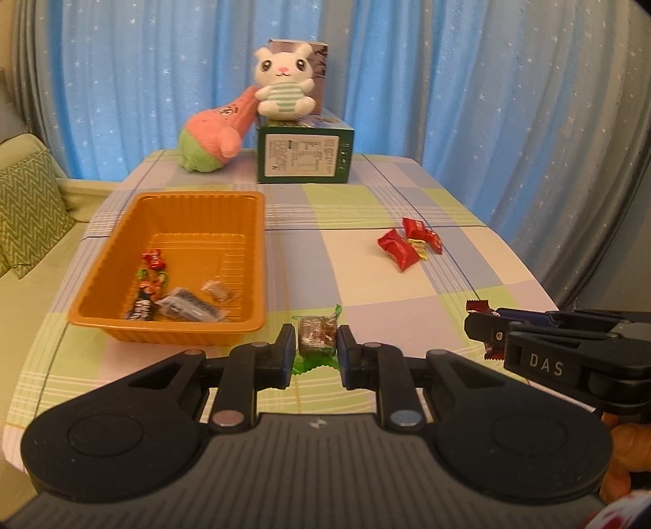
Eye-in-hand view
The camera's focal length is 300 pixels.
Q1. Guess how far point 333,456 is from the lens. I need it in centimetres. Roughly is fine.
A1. 5 cm

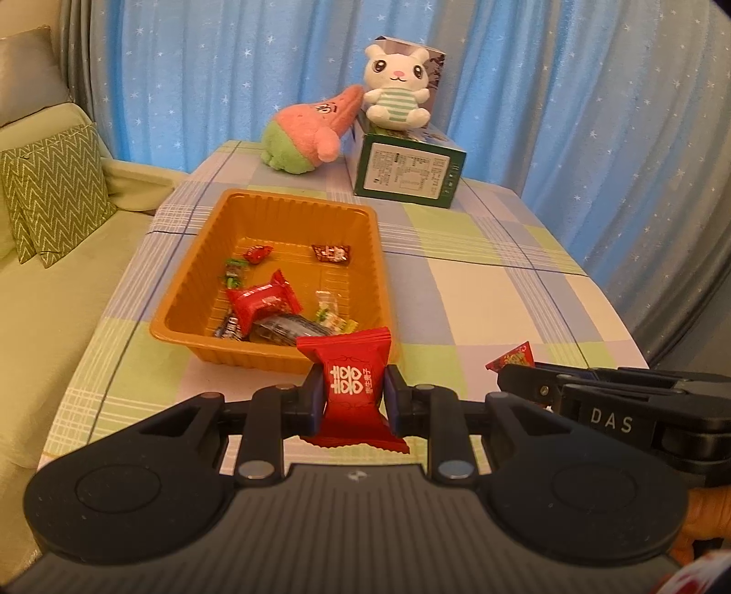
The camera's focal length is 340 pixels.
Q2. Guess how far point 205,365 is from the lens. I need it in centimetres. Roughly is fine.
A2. 31 cm

